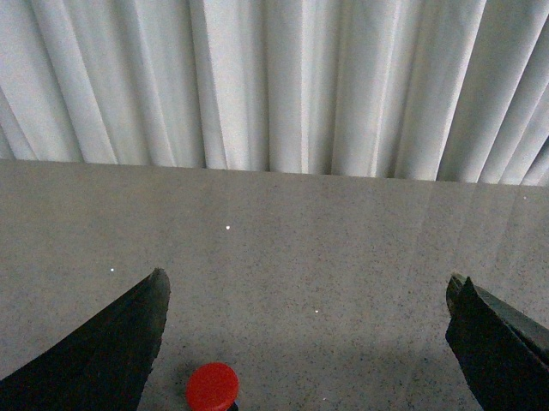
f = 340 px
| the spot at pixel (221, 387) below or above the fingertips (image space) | below |
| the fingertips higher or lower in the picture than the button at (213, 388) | higher |
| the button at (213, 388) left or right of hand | left |
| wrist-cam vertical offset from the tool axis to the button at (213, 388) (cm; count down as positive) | 16.0 |
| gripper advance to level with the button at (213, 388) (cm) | 6.8 |
